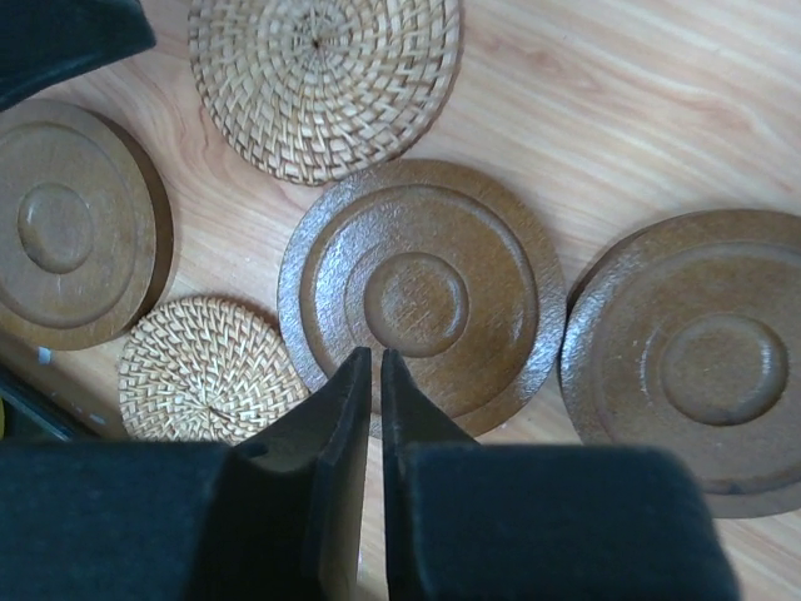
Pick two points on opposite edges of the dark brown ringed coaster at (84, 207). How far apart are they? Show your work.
Physical size ≈ 10.4 cm
Edges: (86, 112), (86, 347)
Size in pixels = 347 - 112 = 235 px
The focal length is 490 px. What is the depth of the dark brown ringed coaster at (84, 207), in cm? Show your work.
Depth = focal length * physical size / size in pixels = 490 * 10.4 / 235 = 21.7 cm
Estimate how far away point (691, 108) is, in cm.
16.4
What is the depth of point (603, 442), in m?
0.178
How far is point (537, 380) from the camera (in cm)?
17.8
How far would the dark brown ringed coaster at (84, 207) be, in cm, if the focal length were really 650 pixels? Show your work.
Depth = focal length * physical size / size in pixels = 650 * 10.4 / 235 = 28.8 cm
